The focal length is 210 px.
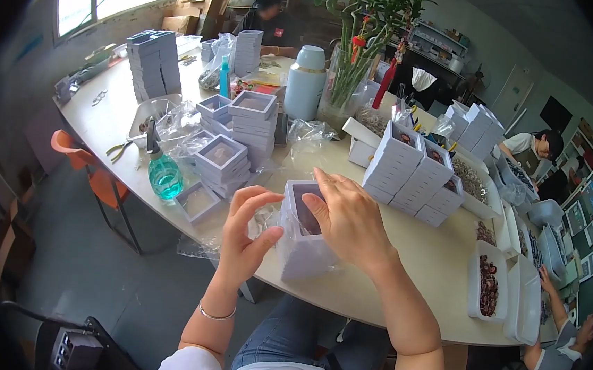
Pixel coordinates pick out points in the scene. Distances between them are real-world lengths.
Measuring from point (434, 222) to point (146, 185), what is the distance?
0.802 m

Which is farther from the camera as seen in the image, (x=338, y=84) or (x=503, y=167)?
(x=503, y=167)

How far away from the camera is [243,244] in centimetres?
24.2

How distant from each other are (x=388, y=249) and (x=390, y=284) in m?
0.043

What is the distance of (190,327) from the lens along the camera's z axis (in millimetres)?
265

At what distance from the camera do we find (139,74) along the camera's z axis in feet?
1.880

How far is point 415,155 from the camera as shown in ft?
1.356

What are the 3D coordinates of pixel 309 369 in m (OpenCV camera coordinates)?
(0.026, 0.425, 0.355)

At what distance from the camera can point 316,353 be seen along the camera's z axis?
473mm

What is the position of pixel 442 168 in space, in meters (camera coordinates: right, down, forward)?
(0.322, -0.037, 0.392)

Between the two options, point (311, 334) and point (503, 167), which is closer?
point (311, 334)

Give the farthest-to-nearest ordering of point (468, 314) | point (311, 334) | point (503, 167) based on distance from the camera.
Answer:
1. point (503, 167)
2. point (311, 334)
3. point (468, 314)

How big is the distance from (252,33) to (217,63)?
191 millimetres

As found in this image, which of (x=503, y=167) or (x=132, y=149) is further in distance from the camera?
(x=503, y=167)

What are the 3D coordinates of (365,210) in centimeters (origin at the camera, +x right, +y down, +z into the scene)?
(8.0, 2.9, 23.7)

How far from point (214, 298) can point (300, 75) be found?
2.114 feet

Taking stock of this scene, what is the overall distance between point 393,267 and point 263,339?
468 millimetres

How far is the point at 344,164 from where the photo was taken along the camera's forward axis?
63.1 cm

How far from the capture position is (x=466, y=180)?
0.618 metres

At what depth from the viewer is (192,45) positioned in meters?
1.090

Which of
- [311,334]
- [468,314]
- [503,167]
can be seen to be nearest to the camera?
[468,314]

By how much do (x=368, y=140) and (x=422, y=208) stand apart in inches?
9.70

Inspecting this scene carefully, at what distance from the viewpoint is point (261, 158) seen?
1.651 feet
